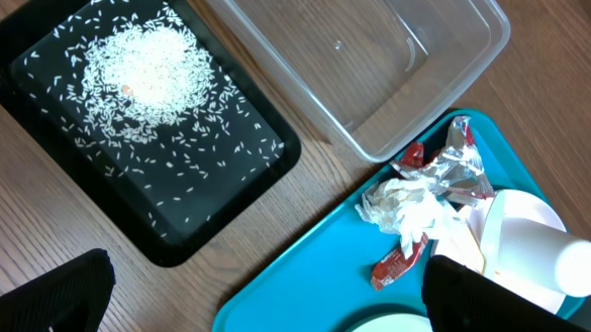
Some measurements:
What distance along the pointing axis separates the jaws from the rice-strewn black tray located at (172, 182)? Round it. Approximately 23 cm.
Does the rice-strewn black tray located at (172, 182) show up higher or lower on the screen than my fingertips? The rice-strewn black tray located at (172, 182) is higher in the camera image.
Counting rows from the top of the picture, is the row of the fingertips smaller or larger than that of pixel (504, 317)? The row number is smaller for the fingertips.
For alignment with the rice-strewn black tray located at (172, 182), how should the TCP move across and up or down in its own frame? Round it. It's 10 cm left and 11 cm down in the gripper's frame.
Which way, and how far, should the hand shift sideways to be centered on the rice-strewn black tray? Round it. About 10 cm left.
